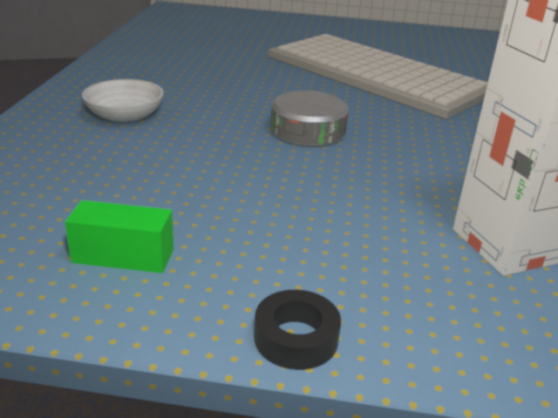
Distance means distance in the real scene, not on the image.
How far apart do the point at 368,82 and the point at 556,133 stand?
0.408 metres

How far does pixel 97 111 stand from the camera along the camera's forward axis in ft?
2.185

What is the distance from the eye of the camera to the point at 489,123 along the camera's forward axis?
0.470m

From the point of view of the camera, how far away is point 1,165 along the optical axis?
0.592 meters

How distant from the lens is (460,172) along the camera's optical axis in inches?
24.71

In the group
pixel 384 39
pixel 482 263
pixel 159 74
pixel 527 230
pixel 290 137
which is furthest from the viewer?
pixel 384 39

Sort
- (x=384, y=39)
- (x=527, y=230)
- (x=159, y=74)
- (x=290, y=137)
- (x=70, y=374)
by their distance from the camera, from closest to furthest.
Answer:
1. (x=70, y=374)
2. (x=527, y=230)
3. (x=290, y=137)
4. (x=159, y=74)
5. (x=384, y=39)

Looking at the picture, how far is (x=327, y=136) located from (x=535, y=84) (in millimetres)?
265

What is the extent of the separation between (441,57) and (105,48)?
51.5 cm

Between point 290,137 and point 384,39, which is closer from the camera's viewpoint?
point 290,137

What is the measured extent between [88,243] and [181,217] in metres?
0.096

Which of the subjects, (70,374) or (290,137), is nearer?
(70,374)

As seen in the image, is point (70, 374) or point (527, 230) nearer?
point (70, 374)

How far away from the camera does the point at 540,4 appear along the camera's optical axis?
40.5cm

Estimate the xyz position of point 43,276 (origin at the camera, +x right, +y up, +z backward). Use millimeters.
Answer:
(-174, -50, -452)

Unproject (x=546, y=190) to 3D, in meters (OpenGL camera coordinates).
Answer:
(0.195, 0.014, -0.447)

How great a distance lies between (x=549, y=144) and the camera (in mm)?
424

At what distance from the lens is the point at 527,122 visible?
432mm

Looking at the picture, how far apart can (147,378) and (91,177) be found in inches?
10.16

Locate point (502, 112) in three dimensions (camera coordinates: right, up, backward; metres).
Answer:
(0.166, 0.071, -0.455)

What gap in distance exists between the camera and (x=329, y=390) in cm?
37.4

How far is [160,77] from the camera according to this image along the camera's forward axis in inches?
32.17

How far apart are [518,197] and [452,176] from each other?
0.170 metres
